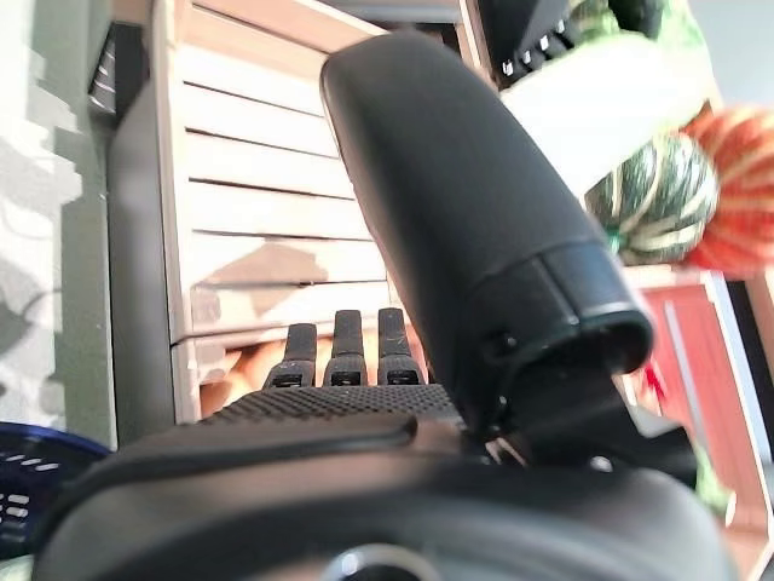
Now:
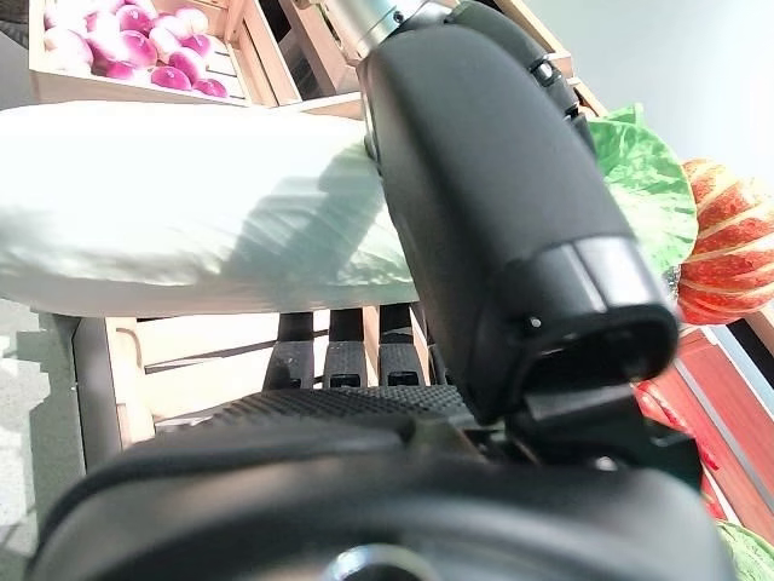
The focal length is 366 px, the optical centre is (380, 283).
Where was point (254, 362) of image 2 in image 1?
[287, 205]
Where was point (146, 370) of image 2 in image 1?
[191, 181]
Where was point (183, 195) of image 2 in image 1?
out of view
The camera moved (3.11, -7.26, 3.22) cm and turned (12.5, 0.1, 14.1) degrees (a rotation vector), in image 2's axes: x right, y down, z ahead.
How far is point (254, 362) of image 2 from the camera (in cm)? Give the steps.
In image 1: (287, 205)
Lens distortion: small
With the camera's turn undone = (287, 205) rotated by (-12.5, -0.1, -14.1) degrees = (281, 310)
Parallax in y = 310 - 362 = -52 px
Pixels from centre = 310 - 283 = 27 px
Depth = (focal length * move down - pixels from centre * move ahead) / parallax = (366 * (-7.26) - 27 * 3.22) / (-52) = (-2657.16 - 86.94) / (-52) = -2744.1 / (-52) = 52.8 cm
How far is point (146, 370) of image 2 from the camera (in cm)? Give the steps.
In image 1: (191, 181)
Lens distortion: small
With the camera's turn undone = (191, 181) rotated by (-12.5, -0.1, -14.1) degrees = (185, 310)
Parallax in y = 310 - 370 = -60 px
Pixels from centre = 310 - 283 = 27 px
Depth = (focal length * move down - pixels from centre * move ahead) / parallax = (366 * (-7.26) - 27 * 3.22) / (-60) = (-2657.16 - 86.94) / (-60) = -2744.1 / (-60) = 45.7 cm
